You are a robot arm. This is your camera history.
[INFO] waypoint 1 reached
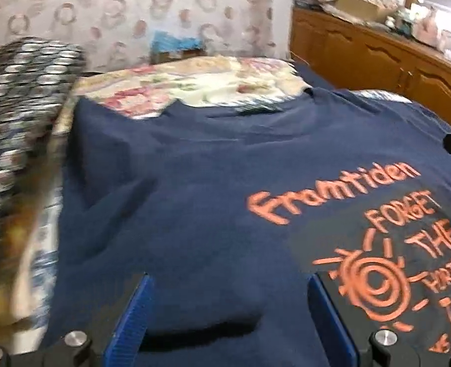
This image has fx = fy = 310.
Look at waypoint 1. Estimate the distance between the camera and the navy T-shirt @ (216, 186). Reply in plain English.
Roughly 24.7 cm.
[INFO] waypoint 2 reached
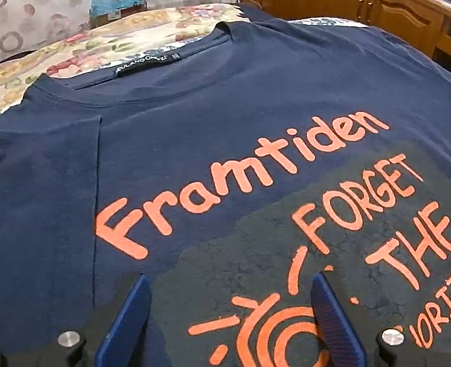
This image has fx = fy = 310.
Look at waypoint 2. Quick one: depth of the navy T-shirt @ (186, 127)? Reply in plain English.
Its depth is about 18.7 cm.
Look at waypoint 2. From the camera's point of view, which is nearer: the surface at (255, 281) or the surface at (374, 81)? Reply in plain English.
The surface at (255, 281), it seems.
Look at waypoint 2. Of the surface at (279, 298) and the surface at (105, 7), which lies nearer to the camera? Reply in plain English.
The surface at (279, 298).
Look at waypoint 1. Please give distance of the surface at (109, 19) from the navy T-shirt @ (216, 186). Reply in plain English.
Close to 188.6 cm.
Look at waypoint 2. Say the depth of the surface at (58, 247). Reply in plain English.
Close to 13.1 cm.
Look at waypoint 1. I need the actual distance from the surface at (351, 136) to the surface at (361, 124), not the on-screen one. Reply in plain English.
Around 3.9 cm.
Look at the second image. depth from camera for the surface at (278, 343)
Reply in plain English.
Roughly 10.5 cm from the viewpoint.
